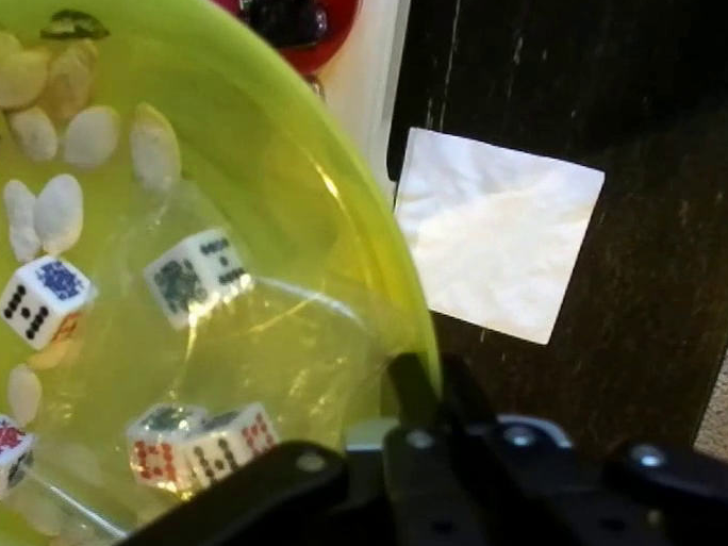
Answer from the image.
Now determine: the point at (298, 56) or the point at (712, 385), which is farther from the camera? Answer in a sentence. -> The point at (712, 385), it's more distant.
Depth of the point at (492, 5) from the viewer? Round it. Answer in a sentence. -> I'd estimate 26 inches.
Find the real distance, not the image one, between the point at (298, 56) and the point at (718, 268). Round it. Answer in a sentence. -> I'd say 15 inches.
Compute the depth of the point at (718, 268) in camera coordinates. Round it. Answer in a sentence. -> The camera is 26 inches from the point at (718, 268).
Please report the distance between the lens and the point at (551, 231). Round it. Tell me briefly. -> Estimated at 27 inches.
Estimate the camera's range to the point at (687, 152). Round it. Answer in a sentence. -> The depth is 25 inches.
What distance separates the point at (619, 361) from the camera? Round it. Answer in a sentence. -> That's 28 inches.
